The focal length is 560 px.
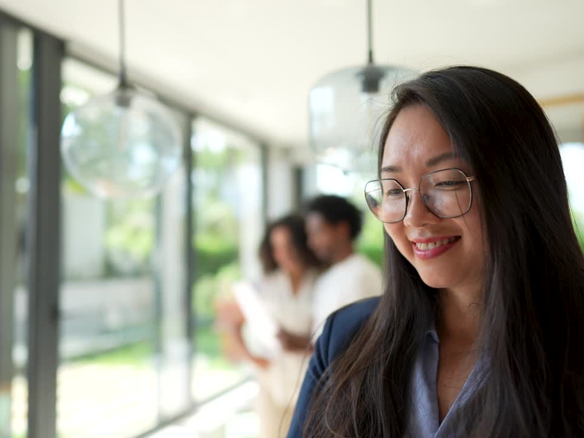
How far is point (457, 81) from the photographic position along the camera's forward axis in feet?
2.98

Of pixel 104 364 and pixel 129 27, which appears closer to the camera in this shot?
pixel 129 27

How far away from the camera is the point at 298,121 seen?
5.19 meters

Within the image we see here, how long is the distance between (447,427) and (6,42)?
8.73ft

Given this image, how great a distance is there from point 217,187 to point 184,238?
0.81 m

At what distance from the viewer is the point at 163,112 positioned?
5.50 feet

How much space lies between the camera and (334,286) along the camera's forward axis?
7.48ft

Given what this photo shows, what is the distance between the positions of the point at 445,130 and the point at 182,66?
9.57 feet

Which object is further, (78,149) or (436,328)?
(78,149)

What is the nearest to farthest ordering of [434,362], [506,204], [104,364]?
[506,204], [434,362], [104,364]

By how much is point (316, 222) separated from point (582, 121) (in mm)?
3884

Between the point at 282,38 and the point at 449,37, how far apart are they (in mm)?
903

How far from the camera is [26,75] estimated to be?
282cm

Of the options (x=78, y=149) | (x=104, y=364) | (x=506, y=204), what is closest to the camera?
(x=506, y=204)

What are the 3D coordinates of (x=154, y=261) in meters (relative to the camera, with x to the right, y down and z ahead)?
(-1.02, 0.32, 4.17)

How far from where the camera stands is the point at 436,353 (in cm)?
100

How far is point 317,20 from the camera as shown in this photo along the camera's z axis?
2.77 metres

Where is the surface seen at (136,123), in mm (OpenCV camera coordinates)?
(-441, -271, 1600)

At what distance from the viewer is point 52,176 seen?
2887mm

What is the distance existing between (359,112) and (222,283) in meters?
4.05

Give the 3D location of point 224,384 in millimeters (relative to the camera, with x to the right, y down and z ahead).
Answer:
(-621, 1517, 5137)

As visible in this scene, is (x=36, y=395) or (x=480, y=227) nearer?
(x=480, y=227)

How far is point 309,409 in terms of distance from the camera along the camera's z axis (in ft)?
3.49
